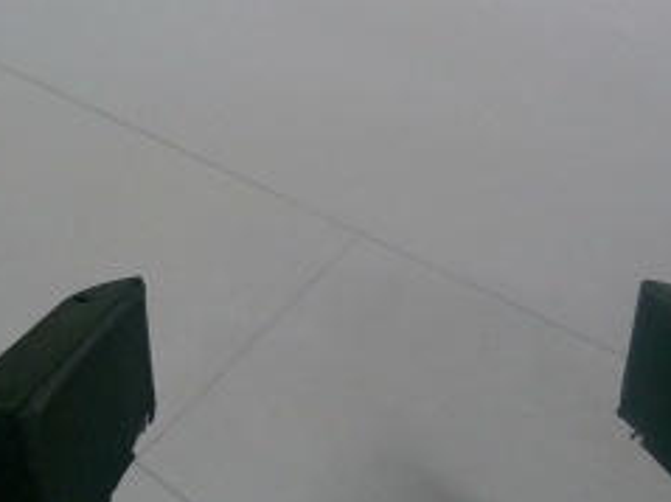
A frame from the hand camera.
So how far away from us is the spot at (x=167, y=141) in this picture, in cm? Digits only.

22.8

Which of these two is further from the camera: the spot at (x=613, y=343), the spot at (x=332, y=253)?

spot at (x=332, y=253)

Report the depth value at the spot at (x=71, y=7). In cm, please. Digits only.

31.2

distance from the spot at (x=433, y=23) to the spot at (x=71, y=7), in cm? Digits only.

18.1

